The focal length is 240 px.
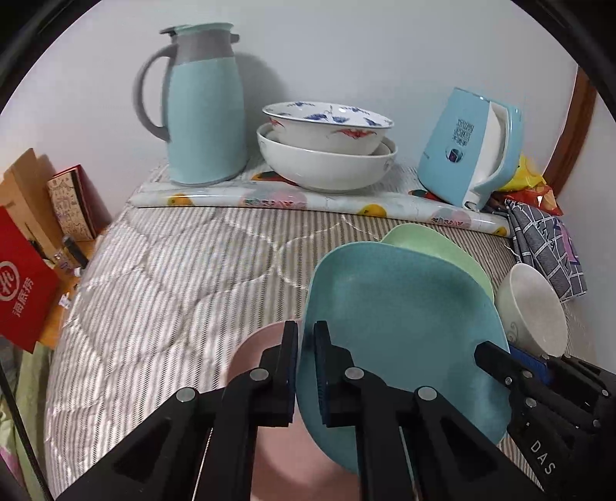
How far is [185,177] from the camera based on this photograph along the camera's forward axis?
0.954 ft

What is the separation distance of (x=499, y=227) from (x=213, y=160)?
45.6 cm

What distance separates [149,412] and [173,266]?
0.487 feet

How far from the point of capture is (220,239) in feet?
0.822

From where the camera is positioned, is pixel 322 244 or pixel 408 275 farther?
pixel 322 244

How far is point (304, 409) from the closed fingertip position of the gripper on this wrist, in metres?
0.045

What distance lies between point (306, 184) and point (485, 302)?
8.96 inches

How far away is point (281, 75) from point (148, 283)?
366 mm

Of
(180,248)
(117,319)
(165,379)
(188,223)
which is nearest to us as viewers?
(165,379)

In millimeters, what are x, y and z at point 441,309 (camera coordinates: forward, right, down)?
(157, 104, 31)

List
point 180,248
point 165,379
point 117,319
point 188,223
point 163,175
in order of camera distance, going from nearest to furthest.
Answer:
point 165,379 < point 117,319 < point 180,248 < point 188,223 < point 163,175

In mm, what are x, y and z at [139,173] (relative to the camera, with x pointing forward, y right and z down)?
(404, -367, -212)

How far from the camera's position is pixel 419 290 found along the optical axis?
0.534 ft

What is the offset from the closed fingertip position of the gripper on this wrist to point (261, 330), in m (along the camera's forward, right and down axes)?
(0.037, -0.031, 0.010)

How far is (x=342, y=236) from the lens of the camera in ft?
0.878

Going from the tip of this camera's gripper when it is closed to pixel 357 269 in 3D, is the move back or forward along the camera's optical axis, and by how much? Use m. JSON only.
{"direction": "forward", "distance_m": 0.032}

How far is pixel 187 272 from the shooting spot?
0.221 m

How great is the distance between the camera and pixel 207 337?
0.183m

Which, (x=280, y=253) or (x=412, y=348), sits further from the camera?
(x=280, y=253)

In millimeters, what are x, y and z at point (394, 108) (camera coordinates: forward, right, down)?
(336, 164, -291)

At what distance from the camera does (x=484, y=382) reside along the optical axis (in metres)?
0.105

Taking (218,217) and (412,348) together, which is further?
(218,217)

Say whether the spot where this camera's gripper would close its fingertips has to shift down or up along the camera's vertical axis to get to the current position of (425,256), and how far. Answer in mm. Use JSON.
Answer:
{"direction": "up", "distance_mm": 44}

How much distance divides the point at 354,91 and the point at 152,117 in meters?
0.379

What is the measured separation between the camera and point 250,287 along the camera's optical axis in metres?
0.217

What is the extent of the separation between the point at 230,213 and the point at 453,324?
264 mm

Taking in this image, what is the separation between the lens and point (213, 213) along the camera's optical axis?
27.6 centimetres
